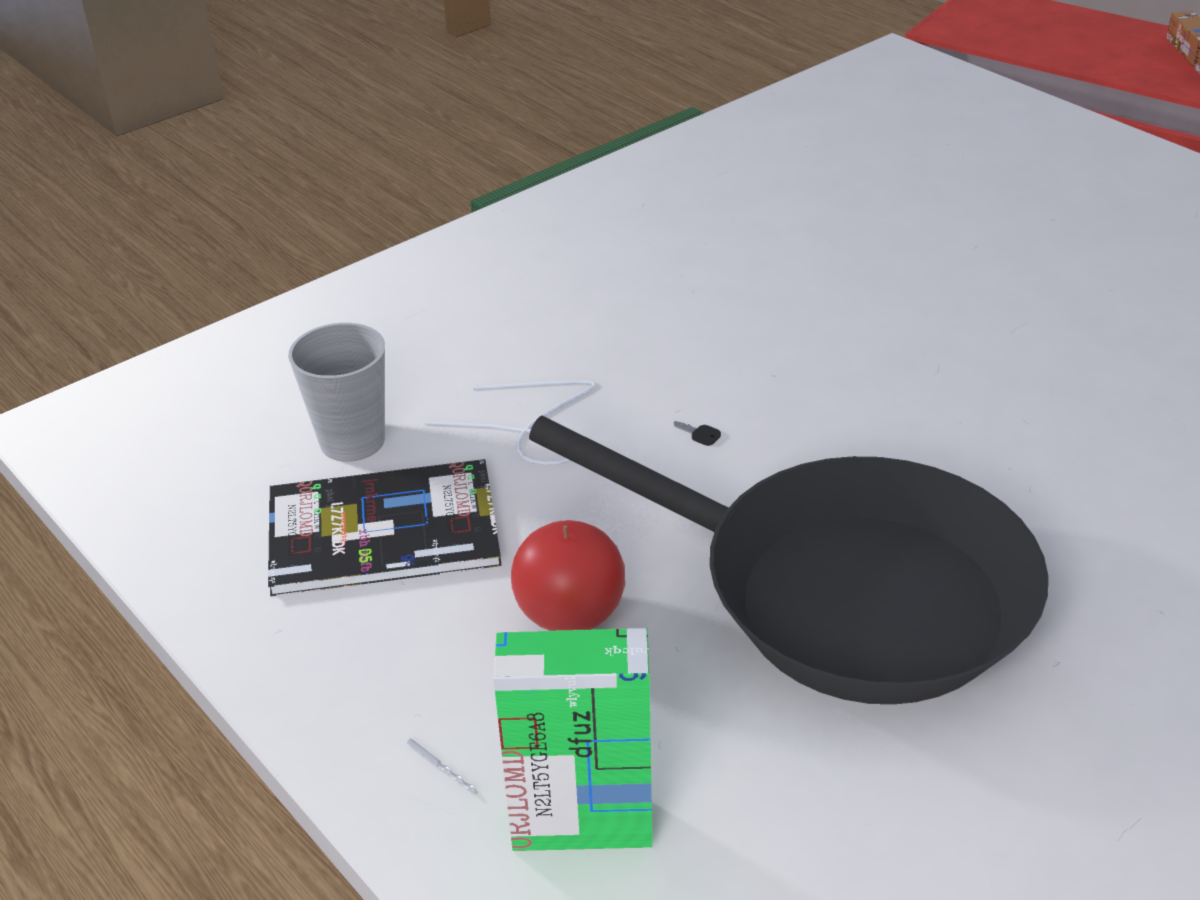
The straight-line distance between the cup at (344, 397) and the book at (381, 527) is 112 mm.
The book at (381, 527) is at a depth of 1194 mm.
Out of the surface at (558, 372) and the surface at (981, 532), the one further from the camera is the surface at (558, 372).
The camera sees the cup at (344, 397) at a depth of 1224 mm.
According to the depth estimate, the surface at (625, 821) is 946 mm from the camera.
